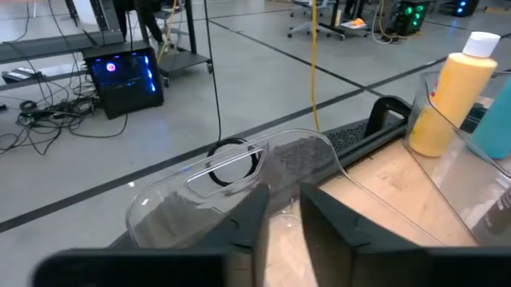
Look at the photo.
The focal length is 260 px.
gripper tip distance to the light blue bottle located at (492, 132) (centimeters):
40.8
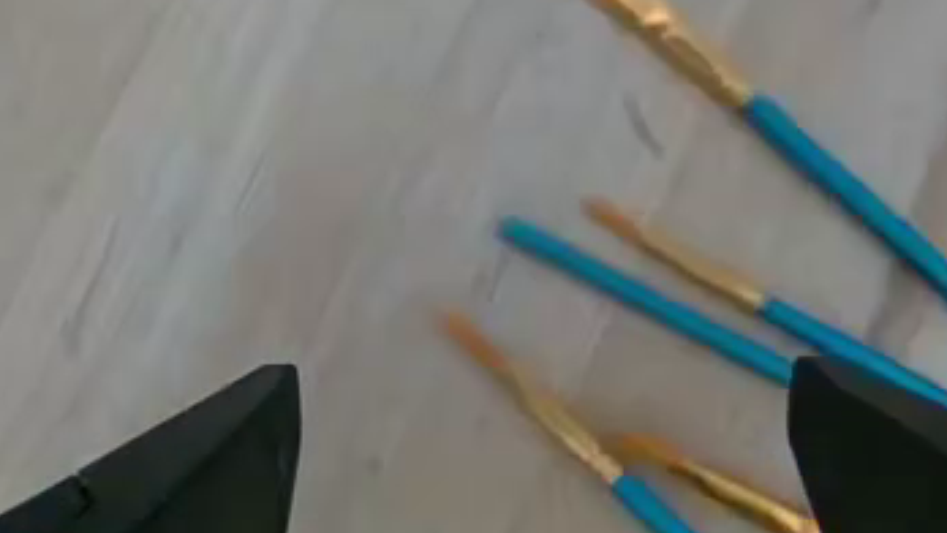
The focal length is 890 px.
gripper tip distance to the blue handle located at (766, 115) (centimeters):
8.3
